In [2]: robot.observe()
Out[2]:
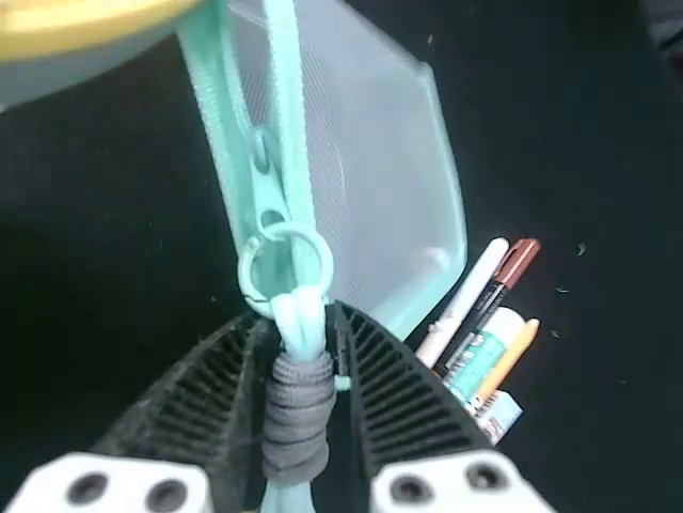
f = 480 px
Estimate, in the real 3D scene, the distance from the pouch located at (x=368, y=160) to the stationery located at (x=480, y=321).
12.3cm
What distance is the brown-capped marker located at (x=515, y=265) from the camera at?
32.2cm
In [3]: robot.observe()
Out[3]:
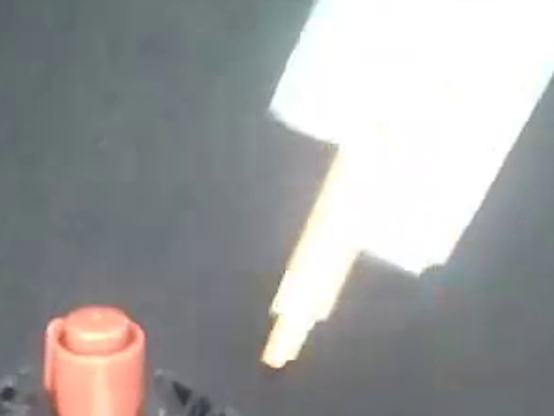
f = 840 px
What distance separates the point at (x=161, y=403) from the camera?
11.7cm
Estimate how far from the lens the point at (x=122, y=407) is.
11.6cm
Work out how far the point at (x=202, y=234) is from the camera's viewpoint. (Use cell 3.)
18.6cm
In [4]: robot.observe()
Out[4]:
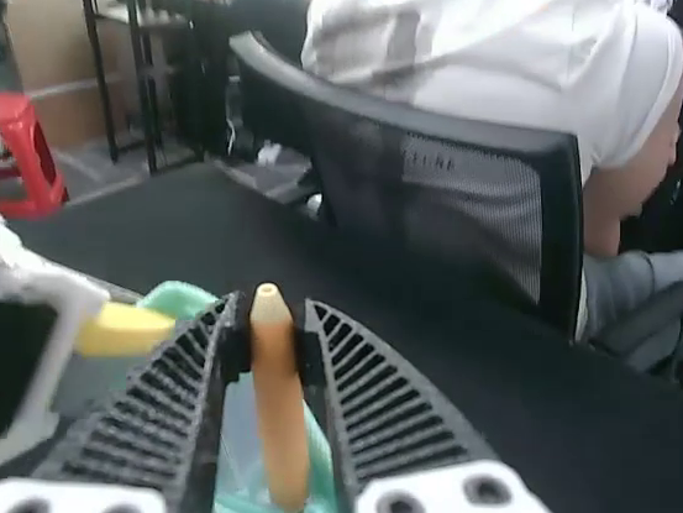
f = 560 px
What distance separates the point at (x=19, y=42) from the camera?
209.8cm
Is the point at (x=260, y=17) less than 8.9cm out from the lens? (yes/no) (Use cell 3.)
no
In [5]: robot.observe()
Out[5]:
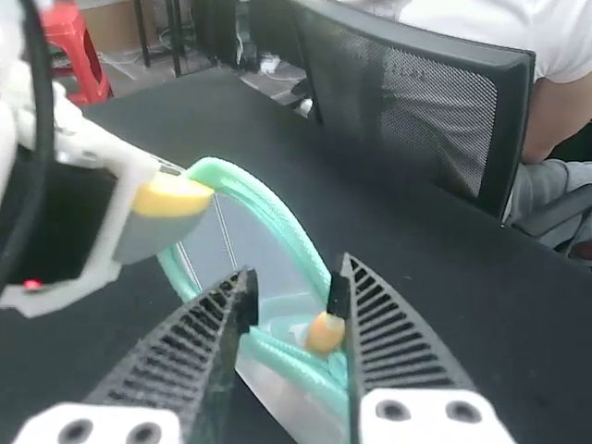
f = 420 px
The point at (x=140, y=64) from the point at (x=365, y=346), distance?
234.0cm
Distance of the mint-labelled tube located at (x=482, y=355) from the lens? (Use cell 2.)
29.5cm
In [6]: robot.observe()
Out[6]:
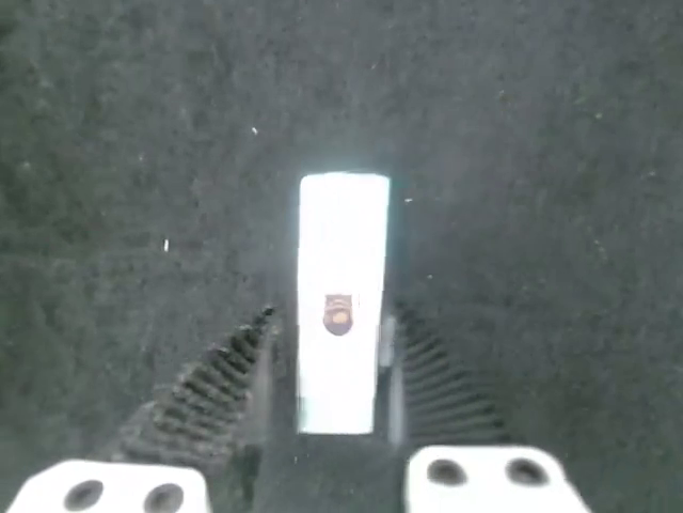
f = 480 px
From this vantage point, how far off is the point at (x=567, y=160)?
12.2cm
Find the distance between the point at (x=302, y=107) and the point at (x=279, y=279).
4.3cm
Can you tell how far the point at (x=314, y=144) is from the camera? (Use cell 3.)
19.1cm
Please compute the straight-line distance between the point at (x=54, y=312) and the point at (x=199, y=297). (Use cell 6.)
3.6cm
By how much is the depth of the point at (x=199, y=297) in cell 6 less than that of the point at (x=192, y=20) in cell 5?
210.9cm
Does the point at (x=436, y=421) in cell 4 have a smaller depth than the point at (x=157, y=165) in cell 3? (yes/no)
yes
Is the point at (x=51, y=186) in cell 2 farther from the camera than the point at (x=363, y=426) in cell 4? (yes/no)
yes
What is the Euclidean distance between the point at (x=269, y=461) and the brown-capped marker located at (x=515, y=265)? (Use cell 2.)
24.6cm
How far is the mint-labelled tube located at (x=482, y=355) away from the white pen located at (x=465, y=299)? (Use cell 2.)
3.5cm
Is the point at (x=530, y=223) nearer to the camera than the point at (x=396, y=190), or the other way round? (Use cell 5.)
the point at (x=396, y=190)
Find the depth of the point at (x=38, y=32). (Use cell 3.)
17.1cm
